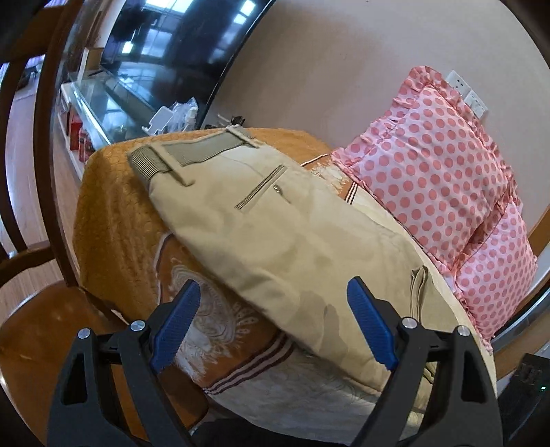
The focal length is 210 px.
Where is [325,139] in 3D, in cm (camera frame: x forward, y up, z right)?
(61.2, 26.5, 15.9)

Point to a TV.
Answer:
(179, 45)

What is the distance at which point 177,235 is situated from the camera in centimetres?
11.7

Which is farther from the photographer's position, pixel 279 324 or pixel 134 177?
pixel 134 177

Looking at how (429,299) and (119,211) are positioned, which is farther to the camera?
(429,299)

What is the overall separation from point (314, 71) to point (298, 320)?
702mm

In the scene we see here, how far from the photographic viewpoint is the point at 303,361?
11.3 cm

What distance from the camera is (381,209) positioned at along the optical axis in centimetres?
45.2

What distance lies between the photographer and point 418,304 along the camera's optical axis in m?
0.232

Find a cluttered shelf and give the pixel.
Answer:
(103, 110)

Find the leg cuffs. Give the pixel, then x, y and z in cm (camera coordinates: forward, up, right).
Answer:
(418, 285), at (25.9, -9.4, 21.9)

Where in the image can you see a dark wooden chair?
(38, 193)

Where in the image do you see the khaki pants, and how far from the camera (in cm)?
[275,227], 15.3 cm

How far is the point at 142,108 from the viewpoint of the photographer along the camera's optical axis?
0.667 metres

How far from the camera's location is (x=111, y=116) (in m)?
0.605

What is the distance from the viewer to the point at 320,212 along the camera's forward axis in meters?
0.222

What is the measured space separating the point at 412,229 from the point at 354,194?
216mm

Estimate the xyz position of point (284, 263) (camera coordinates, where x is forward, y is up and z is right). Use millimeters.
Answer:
(130, -24, 6)

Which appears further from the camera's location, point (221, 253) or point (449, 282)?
point (449, 282)

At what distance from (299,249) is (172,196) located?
93 millimetres

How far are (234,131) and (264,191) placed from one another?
0.130m

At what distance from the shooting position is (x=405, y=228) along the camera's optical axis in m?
0.473
